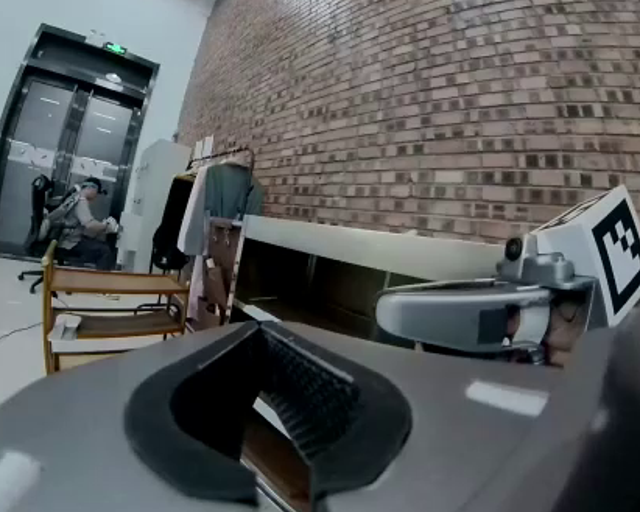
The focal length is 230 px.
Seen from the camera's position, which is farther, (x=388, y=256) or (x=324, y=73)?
(x=324, y=73)

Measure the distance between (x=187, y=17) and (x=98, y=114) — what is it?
233.6cm

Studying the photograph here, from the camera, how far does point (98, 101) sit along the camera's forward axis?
6.160 feet

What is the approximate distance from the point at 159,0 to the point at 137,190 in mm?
3301

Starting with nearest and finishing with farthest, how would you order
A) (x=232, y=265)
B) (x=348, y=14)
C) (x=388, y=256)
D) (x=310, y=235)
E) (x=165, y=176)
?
(x=388, y=256), (x=310, y=235), (x=232, y=265), (x=348, y=14), (x=165, y=176)

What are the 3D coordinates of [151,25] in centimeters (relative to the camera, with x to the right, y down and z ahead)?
(-235.2, -349.3, 188.2)

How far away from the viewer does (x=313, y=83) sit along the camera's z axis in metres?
1.258

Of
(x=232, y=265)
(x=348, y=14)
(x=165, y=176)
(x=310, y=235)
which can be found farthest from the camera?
(x=165, y=176)

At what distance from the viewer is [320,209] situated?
1244 mm

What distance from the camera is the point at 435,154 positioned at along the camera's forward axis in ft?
2.993

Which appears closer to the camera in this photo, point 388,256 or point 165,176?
point 388,256

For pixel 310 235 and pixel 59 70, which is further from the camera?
pixel 59 70

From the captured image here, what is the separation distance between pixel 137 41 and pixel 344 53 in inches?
133.79

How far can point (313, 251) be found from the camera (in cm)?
62.1

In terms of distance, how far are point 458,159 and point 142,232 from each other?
2750 mm

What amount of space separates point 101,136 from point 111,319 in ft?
9.965

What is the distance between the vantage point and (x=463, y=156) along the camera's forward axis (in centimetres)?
85.2

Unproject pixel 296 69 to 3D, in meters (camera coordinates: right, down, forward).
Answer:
(-0.095, -1.296, 1.338)

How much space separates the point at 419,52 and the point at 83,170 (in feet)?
12.765

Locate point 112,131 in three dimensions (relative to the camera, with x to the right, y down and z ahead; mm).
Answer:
(-2898, -1727, 2192)

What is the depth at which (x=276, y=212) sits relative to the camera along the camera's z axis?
4.707 feet

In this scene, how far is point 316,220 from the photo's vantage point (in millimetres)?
1254

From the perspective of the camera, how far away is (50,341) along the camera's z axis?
51.4cm
